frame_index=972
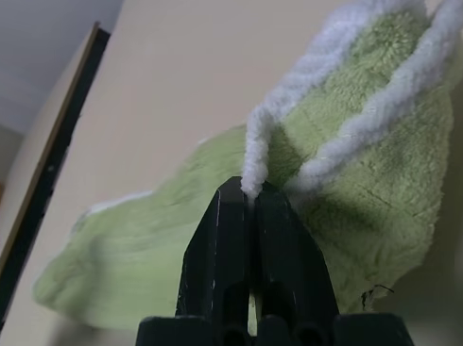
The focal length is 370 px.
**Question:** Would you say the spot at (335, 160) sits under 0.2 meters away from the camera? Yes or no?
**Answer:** yes

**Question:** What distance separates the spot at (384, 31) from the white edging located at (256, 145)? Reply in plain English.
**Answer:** 0.050 meters

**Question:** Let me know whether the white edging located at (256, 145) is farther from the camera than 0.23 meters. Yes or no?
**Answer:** no

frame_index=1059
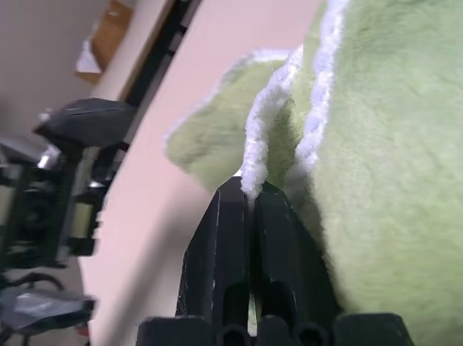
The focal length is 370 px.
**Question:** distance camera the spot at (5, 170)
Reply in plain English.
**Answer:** It's about 0.173 meters away.

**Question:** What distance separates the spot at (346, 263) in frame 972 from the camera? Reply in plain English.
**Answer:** The camera is 0.119 meters from the spot at (346, 263) in frame 972.

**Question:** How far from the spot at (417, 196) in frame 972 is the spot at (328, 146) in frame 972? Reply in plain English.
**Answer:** Roughly 0.029 meters in a straight line.

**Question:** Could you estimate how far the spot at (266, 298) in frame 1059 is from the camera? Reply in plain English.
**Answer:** Approximately 0.082 meters.

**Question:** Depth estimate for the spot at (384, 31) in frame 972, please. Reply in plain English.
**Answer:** That's 0.109 meters.

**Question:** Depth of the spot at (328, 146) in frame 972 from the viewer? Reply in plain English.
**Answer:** The camera is 0.114 meters from the spot at (328, 146) in frame 972.

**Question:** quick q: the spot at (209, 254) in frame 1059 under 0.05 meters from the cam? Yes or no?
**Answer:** no

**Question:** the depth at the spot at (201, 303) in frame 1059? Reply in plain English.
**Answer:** It's about 0.077 meters away.

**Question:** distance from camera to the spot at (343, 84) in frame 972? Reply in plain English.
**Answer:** Estimated at 0.116 meters.

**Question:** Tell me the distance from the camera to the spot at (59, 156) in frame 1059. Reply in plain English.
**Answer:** The camera is 0.190 meters from the spot at (59, 156) in frame 1059.

